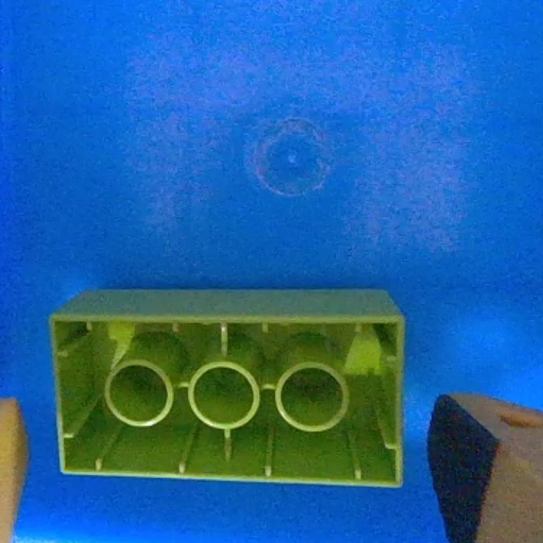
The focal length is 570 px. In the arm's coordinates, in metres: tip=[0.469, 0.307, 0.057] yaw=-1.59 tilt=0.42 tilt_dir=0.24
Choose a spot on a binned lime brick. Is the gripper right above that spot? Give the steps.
Binned lime brick: pixel (226, 393)
Spot straight below the gripper: (234, 401)
Gap right in the picture ≈ -0.002 m
Gap up in the picture ≈ 0.000 m
Picture right, in the arm's axes = (cos(yaw), sin(yaw)) = (cos(-1.59), sin(-1.59)) = (-0.019, -1.000)
Picture up, in the arm's axes = (-sin(yaw), cos(yaw)) = (1.000, -0.019)
Move = gap right * picture right + gap up * picture up = -0.002 * (-0.019, -1.000) + 0.000 * (1.000, -0.019) = (0.000, 0.002) m
Goal = tip + move = (0.469, 0.307) + (0.000, 0.002) = (0.469, 0.309) m
Distance to move = sqrt(0.000^2 + 0.002^2) = 0.002 m
Lined up (within 0.02 m)? 0.002 < 0.02, so yes
